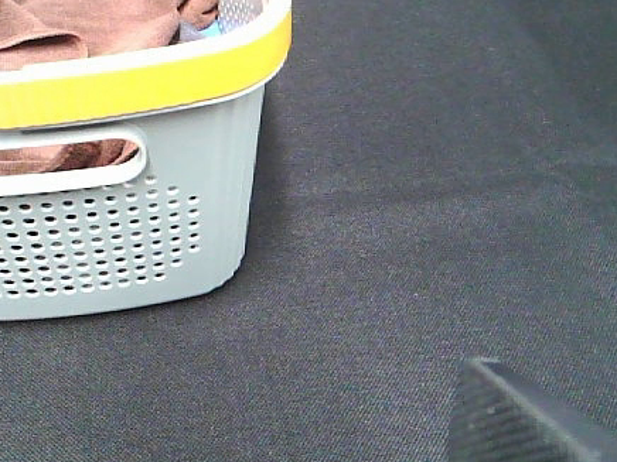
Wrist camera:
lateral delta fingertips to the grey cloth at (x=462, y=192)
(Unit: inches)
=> That's 7.0 inches to the right.
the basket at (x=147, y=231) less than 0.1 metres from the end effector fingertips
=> no
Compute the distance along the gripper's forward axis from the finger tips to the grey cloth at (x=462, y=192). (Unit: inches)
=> 14.2 inches or so.
